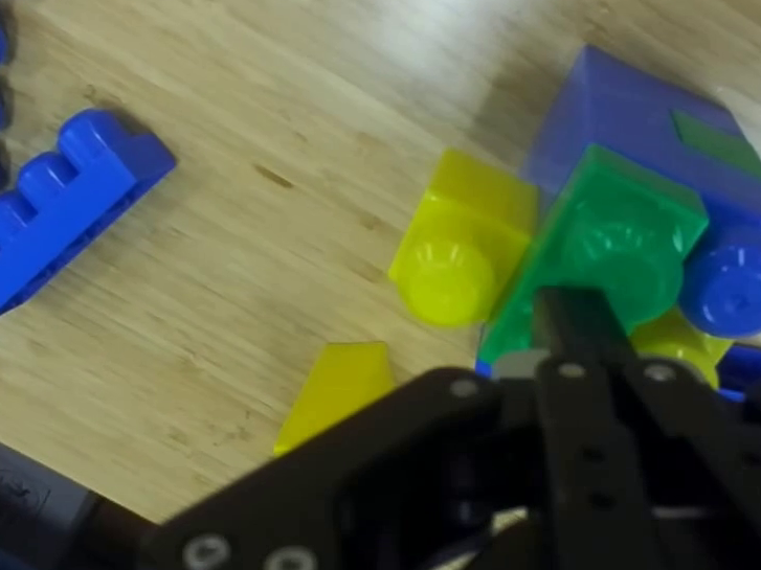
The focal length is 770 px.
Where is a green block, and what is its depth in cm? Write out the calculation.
Pixel: (635, 190)
Edges: (528, 248), (661, 317)
Size in pixels = sqrt((661 - 528)^2 + (317 - 248)^2) = 150 px
Actual size ≈ 3.3 cm
Distance = focal length * actual size / size in pixels = 770 * 3.3 / 150 = 16.9 cm
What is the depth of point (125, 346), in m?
0.393
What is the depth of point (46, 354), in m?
0.405
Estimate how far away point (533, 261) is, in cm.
17.4
